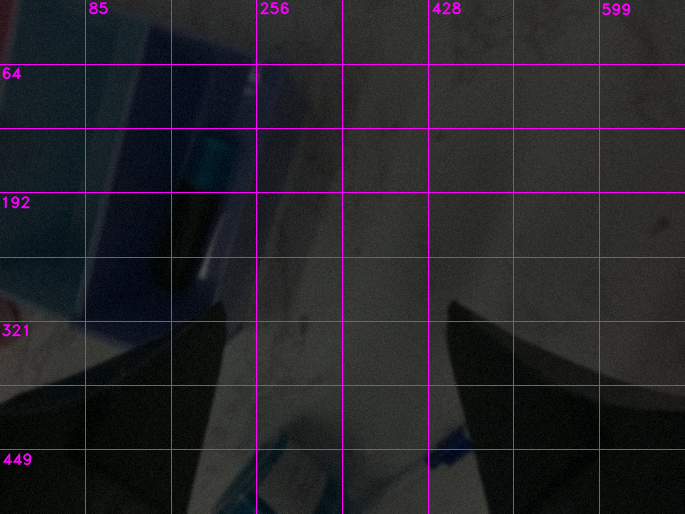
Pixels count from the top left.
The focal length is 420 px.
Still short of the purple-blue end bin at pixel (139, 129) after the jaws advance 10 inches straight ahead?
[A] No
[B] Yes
A

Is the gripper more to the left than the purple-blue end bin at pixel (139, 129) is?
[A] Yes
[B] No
B

